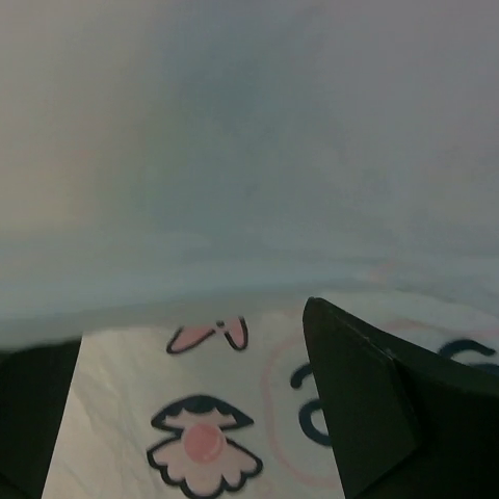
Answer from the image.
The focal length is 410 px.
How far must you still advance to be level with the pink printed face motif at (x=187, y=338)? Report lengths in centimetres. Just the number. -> 1.8
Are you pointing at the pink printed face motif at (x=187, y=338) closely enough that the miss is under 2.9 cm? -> No
